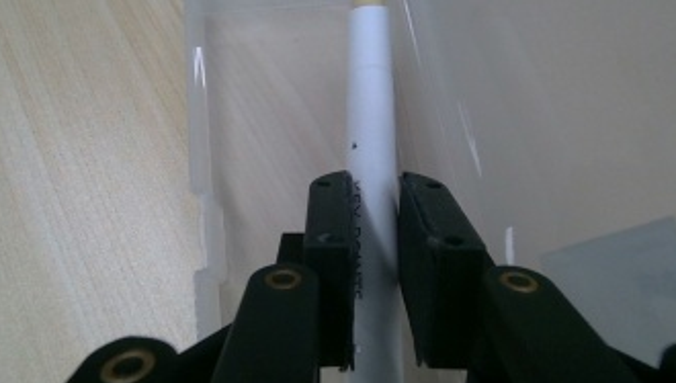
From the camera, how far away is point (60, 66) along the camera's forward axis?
14.9cm

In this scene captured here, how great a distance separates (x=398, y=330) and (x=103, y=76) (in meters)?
0.129

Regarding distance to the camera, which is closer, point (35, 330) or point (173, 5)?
point (35, 330)

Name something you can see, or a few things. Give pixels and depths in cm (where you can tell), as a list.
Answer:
- clear plastic case (574, 84)
- white pen (371, 103): 10.3 cm

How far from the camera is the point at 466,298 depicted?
2.91 inches

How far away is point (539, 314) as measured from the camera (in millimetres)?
63

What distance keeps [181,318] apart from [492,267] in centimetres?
9.2

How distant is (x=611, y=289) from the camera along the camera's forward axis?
125 millimetres

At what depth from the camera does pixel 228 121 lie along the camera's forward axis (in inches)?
5.78

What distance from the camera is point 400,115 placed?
0.152 metres

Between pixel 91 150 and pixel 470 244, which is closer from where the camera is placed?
pixel 470 244

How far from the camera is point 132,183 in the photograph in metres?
0.139

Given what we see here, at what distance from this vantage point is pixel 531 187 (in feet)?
0.484

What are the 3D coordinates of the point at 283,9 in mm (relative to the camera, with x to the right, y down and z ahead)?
(-20, -67, 162)

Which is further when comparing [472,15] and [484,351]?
[472,15]

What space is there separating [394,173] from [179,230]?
0.239 feet

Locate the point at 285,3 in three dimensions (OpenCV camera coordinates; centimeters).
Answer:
(-1.9, -7.0, 16.2)

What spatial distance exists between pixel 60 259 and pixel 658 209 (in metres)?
0.190
